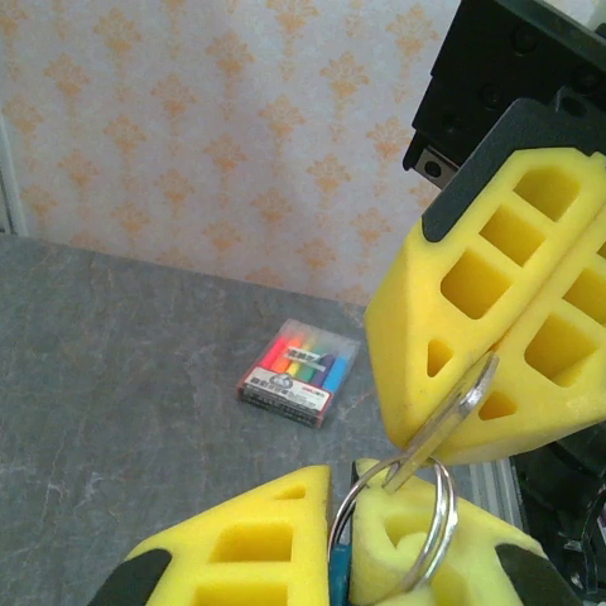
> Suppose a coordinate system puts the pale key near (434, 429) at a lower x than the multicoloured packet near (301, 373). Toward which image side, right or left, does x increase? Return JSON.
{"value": "left"}
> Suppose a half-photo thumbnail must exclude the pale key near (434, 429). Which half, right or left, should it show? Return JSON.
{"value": "left"}
